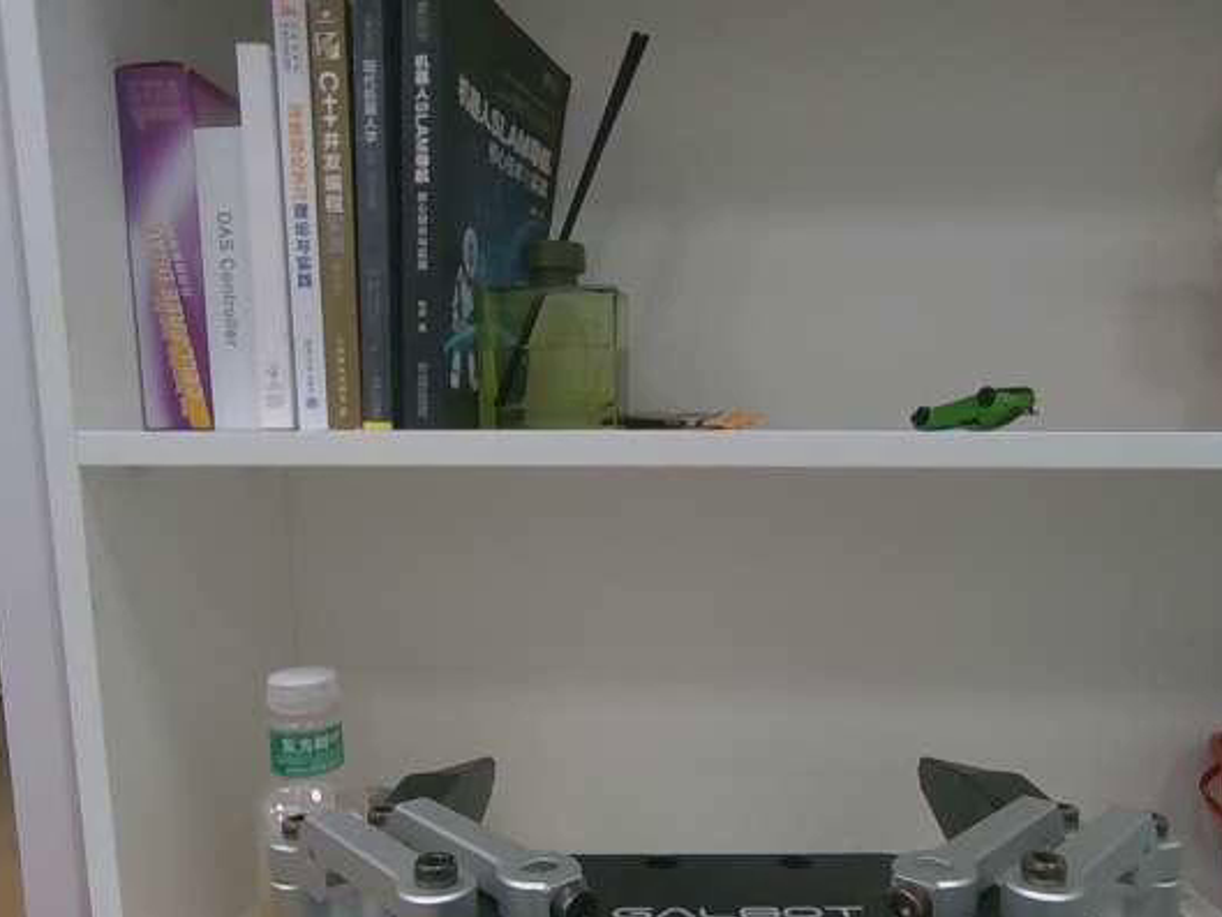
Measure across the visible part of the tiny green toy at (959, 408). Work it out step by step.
Physical span ≈ 7.7 cm
Edge pixels: (917, 410), (1035, 406)
Span in pixels = sqrt((1035 - 917)^2 + (410 - 406)^2) = 118 px
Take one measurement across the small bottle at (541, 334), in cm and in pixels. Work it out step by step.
Physical span ≈ 9.2 cm
Edge pixels: (479, 334), (624, 334)
Span in pixels = 624 - 479 = 145 px
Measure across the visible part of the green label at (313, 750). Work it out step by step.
Physical span ≈ 4.0 cm
Edge pixels: (272, 755), (343, 748)
Span in pixels = sqrt((343 - 272)^2 + (755 - 748)^2) = 71 px
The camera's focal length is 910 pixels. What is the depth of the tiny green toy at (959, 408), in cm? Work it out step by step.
Distance = focal length * physical span / span in pixels = 910 * 7.7 / 118 = 59.4 cm
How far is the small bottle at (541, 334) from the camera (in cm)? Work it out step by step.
Distance = focal length * physical span / span in pixels = 910 * 9.2 / 145 = 57.7 cm
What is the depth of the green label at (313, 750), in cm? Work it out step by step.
Distance = focal length * physical span / span in pixels = 910 * 4.0 / 71 = 51.3 cm
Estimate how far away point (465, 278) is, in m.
0.550
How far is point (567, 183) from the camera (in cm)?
68.3
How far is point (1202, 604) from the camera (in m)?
0.704
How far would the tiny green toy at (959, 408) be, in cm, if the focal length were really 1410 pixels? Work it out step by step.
Distance = focal length * physical span / span in pixels = 1410 * 7.7 / 118 = 92.0 cm
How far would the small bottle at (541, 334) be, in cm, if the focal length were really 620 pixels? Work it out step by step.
Distance = focal length * physical span / span in pixels = 620 * 9.2 / 145 = 39.3 cm
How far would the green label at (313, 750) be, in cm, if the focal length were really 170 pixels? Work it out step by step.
Distance = focal length * physical span / span in pixels = 170 * 4.0 / 71 = 9.6 cm
